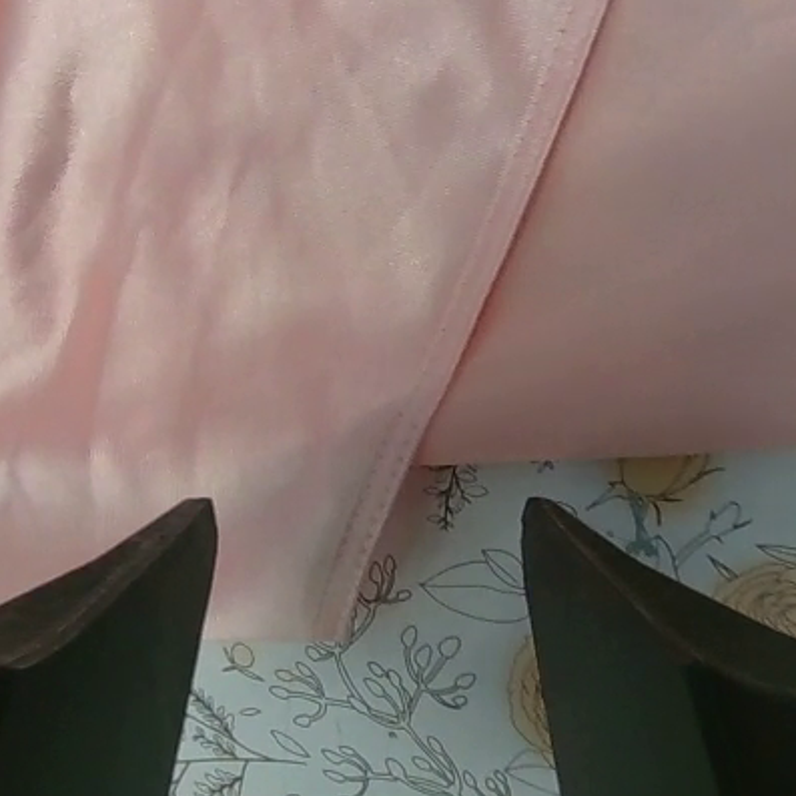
do i go right to grab the shiny cloth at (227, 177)?
no
What's the approach-axis offset to the shiny cloth from the fingertips? I need it in millimetres.
74 millimeters
